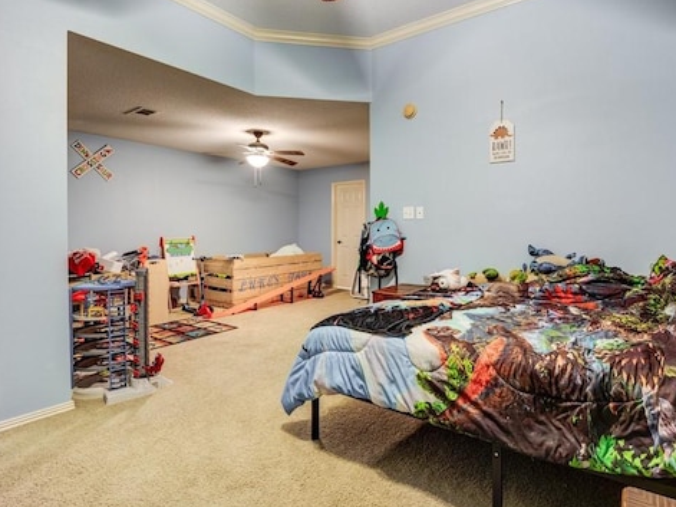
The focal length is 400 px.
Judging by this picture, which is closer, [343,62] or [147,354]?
[147,354]

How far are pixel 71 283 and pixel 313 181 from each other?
5217 mm

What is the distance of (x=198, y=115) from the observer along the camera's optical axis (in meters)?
4.39

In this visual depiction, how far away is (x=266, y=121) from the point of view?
4.56m

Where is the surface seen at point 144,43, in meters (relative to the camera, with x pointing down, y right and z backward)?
(-1.49, -1.35, -2.95)

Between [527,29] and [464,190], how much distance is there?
4.30 feet

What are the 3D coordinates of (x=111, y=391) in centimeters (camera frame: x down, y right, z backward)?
(86, -140, -275)

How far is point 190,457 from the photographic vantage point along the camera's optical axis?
79.7 inches

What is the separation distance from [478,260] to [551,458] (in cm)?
208

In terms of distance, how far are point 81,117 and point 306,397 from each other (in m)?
4.26

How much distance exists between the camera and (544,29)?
9.09 ft

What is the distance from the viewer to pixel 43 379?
8.32ft

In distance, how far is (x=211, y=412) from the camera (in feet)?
8.20

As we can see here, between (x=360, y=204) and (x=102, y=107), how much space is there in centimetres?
397

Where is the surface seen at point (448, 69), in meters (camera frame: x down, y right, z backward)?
(-1.58, 0.96, -3.29)

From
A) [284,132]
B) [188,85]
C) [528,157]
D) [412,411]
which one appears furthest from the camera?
[284,132]

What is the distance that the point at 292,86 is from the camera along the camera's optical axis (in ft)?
12.2

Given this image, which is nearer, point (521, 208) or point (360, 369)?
point (360, 369)

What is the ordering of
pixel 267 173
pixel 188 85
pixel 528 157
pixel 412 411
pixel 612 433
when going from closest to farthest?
1. pixel 612 433
2. pixel 412 411
3. pixel 528 157
4. pixel 188 85
5. pixel 267 173

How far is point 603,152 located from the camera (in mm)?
2565

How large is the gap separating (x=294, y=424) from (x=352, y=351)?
0.74 metres

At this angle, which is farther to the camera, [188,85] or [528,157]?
[188,85]

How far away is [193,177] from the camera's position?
6340 mm
